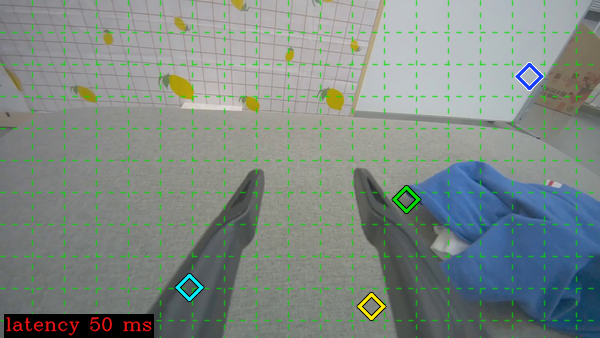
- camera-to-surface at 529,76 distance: 42.7 inches
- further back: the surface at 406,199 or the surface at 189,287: the surface at 406,199
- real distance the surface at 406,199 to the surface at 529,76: 54.6 inches
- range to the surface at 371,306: 6.5 inches
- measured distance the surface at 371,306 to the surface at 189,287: 6.0 inches
